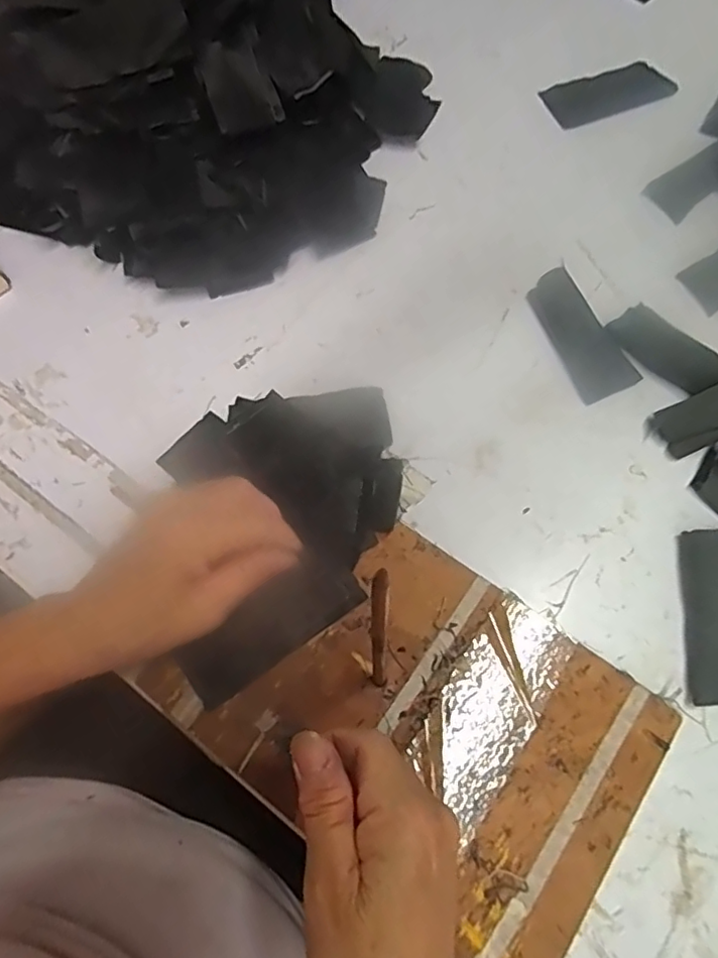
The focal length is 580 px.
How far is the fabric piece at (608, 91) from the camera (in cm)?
54.6
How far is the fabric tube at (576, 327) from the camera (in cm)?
43.6
